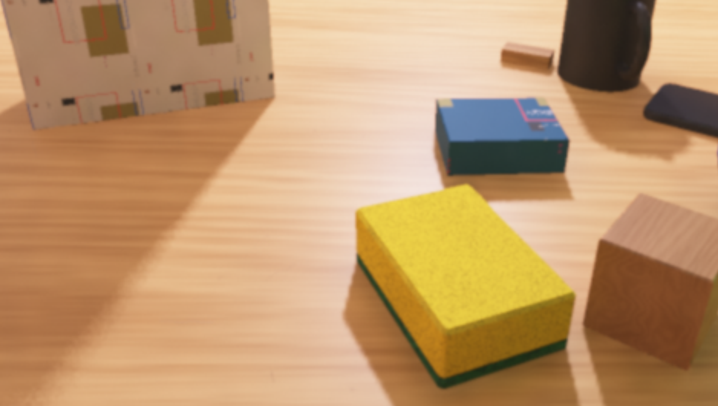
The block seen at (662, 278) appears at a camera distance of 32.5 centimeters.
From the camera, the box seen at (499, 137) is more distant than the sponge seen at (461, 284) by 14.1 centimeters.
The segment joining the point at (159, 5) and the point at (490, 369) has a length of 34.6 centimeters.
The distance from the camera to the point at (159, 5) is 53.1 centimeters.
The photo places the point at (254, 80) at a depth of 58.2 centimeters.
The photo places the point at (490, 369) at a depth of 33.7 centimeters.
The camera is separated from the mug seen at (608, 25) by 57.8 centimeters.
